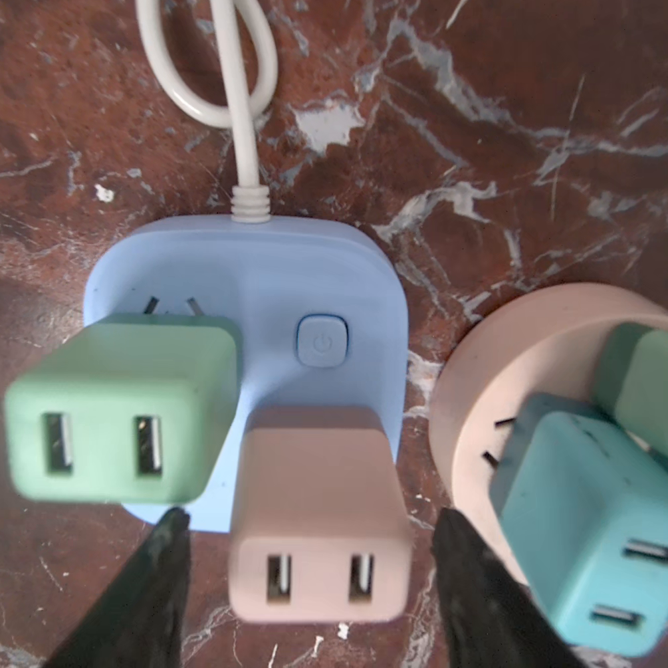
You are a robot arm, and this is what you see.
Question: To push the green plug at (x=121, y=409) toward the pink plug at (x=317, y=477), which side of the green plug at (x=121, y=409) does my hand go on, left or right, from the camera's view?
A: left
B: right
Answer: A

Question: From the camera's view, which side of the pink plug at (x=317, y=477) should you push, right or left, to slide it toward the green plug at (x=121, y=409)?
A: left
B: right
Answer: B

